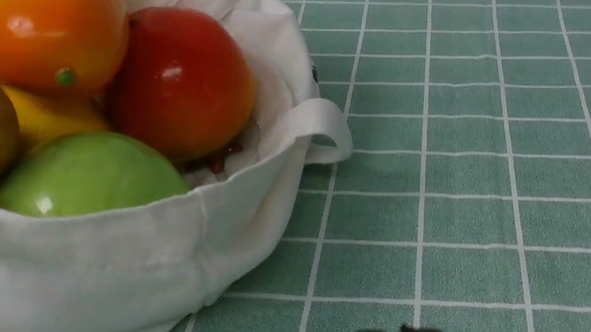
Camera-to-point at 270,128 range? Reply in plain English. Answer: That's 409 millimetres.
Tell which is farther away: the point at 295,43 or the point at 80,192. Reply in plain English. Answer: The point at 295,43 is more distant.
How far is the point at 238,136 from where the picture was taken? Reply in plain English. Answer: Roughly 432 millimetres from the viewpoint.
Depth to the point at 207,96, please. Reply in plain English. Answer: About 395 millimetres from the camera.
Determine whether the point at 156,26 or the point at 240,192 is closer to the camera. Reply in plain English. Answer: That's the point at 240,192.
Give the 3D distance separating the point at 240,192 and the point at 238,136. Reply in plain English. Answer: ~117 millimetres
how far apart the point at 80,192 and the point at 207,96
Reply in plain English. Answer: ~106 millimetres
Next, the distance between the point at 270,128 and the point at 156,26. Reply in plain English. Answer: roughly 73 millimetres
